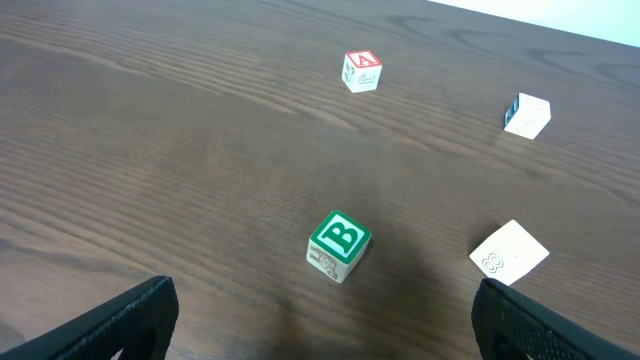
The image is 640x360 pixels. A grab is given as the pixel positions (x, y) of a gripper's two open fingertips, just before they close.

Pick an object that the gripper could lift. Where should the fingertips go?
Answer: [[496, 114], [546, 130]]

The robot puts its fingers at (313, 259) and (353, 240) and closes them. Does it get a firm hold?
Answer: No

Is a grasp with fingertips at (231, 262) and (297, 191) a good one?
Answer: No

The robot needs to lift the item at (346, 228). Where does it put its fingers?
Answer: [[305, 230], [368, 275]]

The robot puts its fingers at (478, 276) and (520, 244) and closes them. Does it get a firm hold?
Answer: Yes

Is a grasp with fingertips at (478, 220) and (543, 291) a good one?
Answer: Yes

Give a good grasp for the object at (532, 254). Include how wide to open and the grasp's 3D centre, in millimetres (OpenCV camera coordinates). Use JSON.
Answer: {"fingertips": [[462, 237], [541, 275]], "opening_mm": 58, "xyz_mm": [129, 55, 234]}

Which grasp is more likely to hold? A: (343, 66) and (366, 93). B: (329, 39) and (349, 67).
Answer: A

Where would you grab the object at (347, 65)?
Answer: [[337, 60], [388, 97]]

